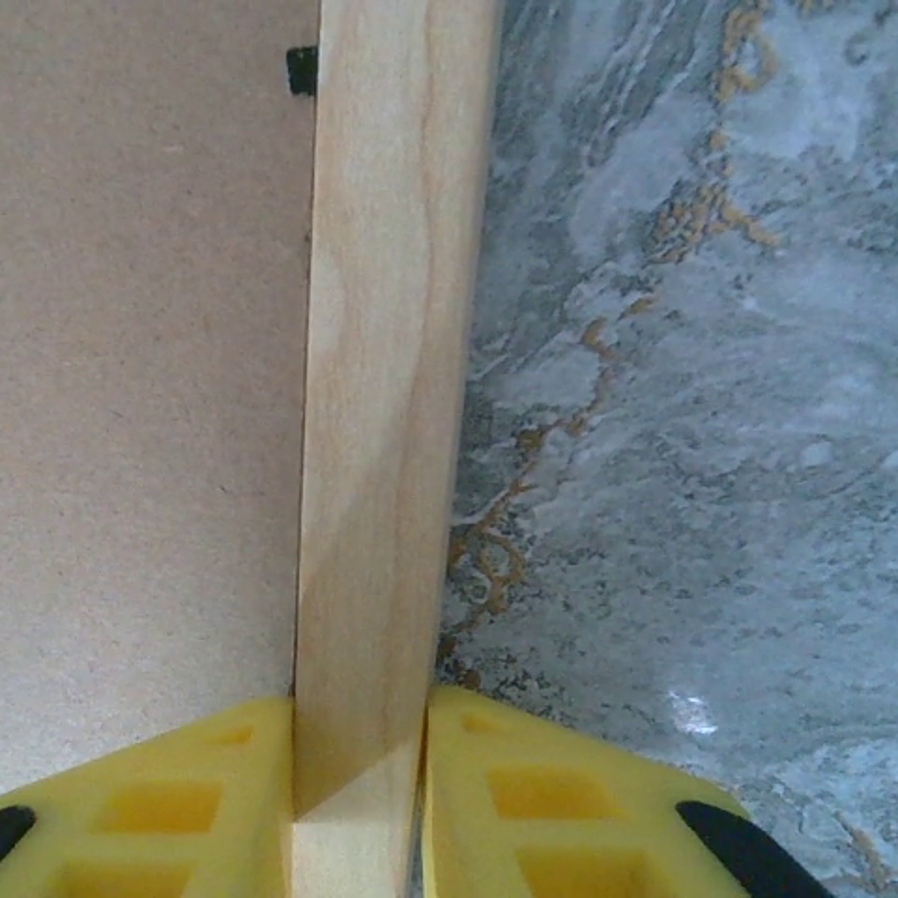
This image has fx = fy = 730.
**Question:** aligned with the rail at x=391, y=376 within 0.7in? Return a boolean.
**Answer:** False

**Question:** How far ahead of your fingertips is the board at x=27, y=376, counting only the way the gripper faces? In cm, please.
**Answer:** 2.5

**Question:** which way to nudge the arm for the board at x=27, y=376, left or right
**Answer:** left

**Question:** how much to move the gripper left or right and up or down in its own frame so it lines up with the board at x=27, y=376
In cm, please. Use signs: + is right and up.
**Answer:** [-4.5, 3.8]

